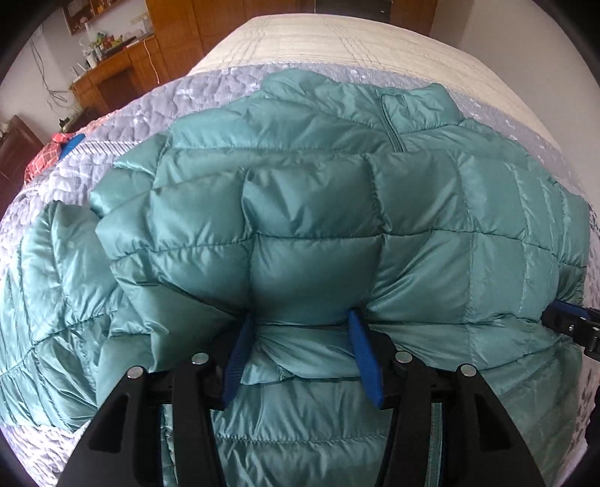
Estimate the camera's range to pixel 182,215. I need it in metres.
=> approximately 0.102 metres
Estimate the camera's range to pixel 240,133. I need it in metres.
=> approximately 0.139 metres
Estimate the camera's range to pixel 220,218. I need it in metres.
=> approximately 0.103 metres
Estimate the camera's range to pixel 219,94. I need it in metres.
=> approximately 0.207 metres
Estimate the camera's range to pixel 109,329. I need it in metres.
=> approximately 0.103 metres
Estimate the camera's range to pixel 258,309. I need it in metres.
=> approximately 0.117 metres
